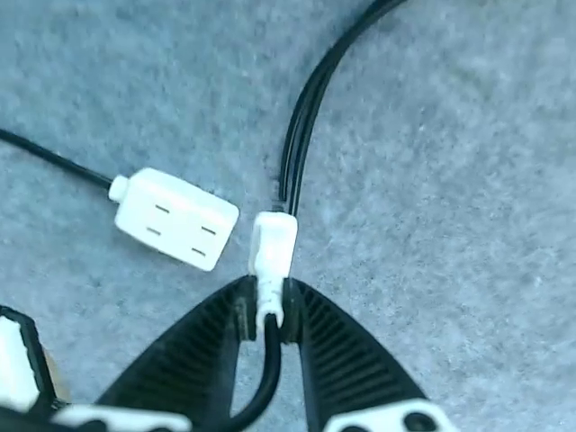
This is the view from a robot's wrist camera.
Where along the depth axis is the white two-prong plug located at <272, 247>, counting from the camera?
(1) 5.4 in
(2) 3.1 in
(1)
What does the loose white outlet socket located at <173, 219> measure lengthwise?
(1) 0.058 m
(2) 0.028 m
(1)
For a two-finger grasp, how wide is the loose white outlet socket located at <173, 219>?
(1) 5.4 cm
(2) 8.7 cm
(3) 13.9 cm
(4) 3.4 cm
(4)
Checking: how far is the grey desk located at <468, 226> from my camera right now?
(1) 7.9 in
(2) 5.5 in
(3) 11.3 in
(1)
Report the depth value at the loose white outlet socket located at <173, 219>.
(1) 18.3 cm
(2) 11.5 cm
(1)
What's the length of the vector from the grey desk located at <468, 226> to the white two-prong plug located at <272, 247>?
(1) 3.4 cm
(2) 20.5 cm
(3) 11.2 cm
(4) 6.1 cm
(3)
